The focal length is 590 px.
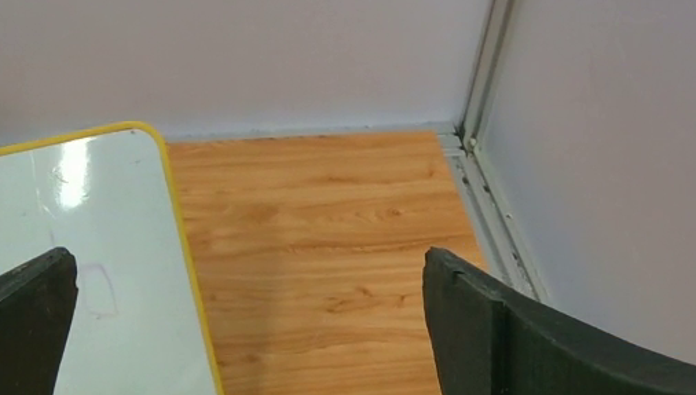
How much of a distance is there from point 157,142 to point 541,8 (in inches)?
18.16

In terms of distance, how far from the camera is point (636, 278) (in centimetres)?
55.0

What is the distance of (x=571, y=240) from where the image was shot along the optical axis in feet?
2.14

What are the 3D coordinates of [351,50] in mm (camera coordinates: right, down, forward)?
(2, -192, 771)

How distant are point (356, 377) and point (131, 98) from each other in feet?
1.54

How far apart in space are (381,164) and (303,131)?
0.13 metres

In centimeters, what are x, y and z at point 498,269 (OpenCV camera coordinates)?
(16.9, 8.1, 70.5)

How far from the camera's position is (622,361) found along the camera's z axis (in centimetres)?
8.5

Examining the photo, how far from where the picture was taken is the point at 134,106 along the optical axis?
77.3 centimetres

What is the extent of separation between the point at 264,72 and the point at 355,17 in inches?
5.39

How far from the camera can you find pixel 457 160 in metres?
0.84

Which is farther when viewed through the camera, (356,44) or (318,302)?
(356,44)

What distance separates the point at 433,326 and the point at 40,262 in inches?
3.57

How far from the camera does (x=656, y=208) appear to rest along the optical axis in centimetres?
51.7

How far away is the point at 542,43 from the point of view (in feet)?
2.24

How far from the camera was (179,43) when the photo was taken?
721 mm

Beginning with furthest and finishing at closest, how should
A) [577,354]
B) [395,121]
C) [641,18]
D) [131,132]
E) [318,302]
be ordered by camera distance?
[395,121]
[318,302]
[641,18]
[131,132]
[577,354]

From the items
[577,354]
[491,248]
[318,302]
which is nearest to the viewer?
[577,354]

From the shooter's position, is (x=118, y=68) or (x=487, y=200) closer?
(x=118, y=68)

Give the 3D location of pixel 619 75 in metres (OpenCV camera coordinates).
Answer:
(0.238, -0.109, 0.553)

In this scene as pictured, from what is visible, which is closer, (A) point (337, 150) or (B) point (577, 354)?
(B) point (577, 354)

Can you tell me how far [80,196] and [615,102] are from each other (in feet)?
1.54

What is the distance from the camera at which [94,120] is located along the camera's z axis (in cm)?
77.6
